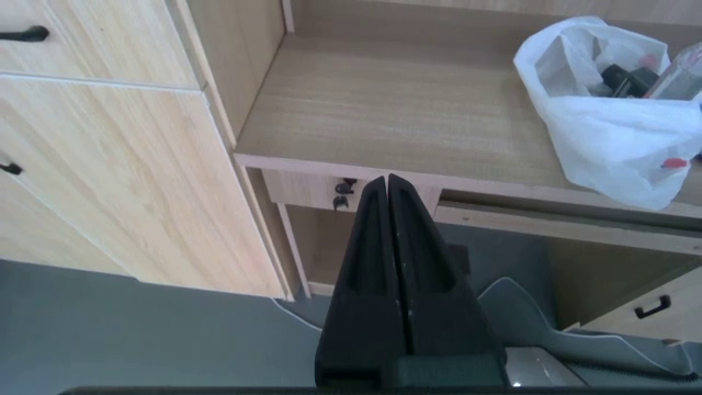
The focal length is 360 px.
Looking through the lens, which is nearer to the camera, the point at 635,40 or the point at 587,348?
the point at 635,40

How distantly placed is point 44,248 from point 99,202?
35.7cm

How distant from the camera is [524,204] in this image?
589 millimetres

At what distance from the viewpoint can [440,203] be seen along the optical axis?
0.592 metres

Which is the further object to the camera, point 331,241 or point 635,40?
point 331,241

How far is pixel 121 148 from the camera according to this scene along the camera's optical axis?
20.93 inches

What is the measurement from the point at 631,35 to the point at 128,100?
730mm

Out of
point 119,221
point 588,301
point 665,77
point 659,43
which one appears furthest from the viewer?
point 588,301

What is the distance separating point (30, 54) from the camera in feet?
1.349

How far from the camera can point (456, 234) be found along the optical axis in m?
1.237

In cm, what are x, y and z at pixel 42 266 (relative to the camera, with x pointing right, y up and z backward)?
(-99.1, -20.9, -114.8)

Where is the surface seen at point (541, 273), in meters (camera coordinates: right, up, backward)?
(0.613, -0.233, -1.151)

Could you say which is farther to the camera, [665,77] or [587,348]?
[587,348]

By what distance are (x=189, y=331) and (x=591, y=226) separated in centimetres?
102.8

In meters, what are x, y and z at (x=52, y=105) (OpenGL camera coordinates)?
(-0.394, 0.126, -0.472)

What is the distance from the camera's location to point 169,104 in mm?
454

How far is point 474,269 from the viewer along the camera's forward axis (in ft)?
3.830

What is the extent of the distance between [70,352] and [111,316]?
126mm

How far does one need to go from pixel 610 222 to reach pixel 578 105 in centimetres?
23.9

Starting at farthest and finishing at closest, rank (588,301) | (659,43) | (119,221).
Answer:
(588,301)
(119,221)
(659,43)

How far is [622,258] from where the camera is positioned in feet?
2.698

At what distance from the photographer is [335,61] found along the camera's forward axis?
649mm

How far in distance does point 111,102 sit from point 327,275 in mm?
696
